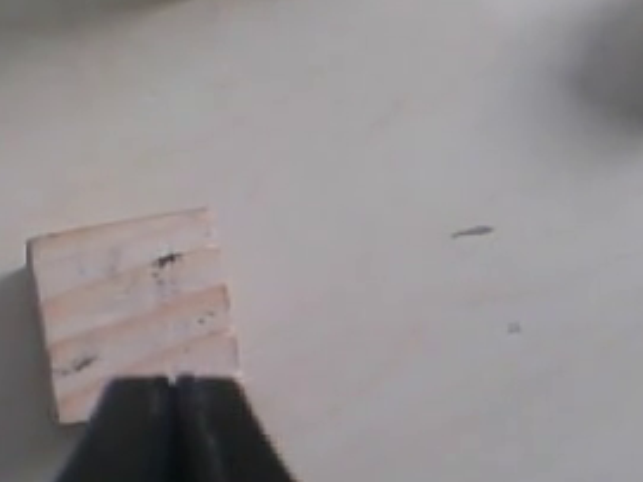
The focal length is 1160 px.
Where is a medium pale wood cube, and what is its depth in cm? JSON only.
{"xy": [131, 290], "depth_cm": 30.5}
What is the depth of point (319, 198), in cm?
36.8
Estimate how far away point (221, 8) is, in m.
0.380
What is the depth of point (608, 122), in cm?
38.7
